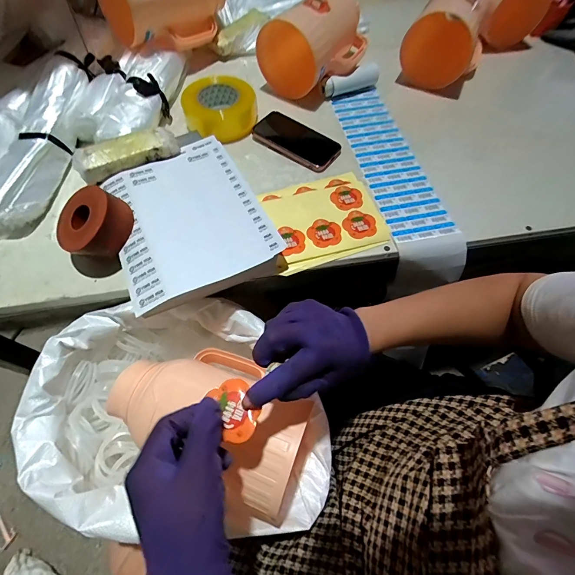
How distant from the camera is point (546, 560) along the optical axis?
0.652 ft

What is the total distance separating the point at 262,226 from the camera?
48.5 cm

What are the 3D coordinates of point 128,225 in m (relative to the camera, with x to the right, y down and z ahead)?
(-0.232, -0.091, 0.477)

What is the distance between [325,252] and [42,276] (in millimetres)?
424

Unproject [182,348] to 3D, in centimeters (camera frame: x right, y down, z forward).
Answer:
(-17.7, 10.3, 54.9)

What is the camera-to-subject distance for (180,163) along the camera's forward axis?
551mm

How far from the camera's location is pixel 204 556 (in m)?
0.23

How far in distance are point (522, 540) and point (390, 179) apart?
516 mm

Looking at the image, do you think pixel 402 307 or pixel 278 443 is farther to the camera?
pixel 402 307

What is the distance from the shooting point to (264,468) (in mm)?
346

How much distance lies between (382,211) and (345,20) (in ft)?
1.47

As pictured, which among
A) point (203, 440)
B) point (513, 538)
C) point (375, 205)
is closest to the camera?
point (513, 538)

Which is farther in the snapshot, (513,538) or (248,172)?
(248,172)

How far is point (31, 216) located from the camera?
0.51m

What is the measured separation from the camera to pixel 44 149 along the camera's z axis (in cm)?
53.6

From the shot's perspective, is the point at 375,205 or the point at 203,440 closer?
the point at 203,440

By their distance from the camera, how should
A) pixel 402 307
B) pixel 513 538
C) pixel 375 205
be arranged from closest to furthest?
pixel 513 538, pixel 402 307, pixel 375 205

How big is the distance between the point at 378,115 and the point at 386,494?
0.65 m

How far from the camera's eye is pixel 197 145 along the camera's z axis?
22.59 inches

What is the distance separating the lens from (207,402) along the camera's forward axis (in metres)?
0.29

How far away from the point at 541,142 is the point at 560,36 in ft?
0.92

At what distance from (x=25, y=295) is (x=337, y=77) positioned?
0.68 meters

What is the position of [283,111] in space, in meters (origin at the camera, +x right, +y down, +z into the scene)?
(-0.008, -0.347, 0.645)
